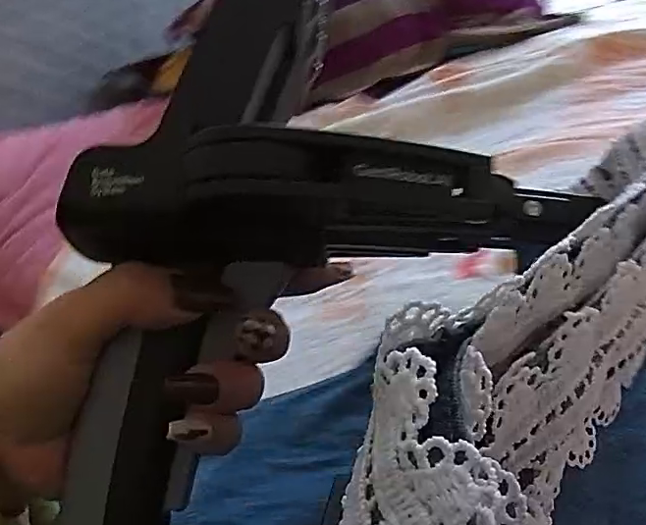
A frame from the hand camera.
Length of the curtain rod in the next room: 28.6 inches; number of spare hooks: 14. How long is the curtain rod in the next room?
The curtain rod in the next room is 28.6 inches long.
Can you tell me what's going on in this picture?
A hand with painted nails holds a black and grey hand-held tool whose narrow end meets white lacy fabric, with blue cloth and pink and patterned bedding around it.
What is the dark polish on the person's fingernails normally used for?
It is normally used to color and decorate the nails.
For this image, determine the depth of the spot seen at (629, 452). Use cm. Number only.
19.1
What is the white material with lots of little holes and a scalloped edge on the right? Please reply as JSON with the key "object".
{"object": "lace trim"}
Give me the depth of the point at (420, 459). Use cm. Number only.
9.8
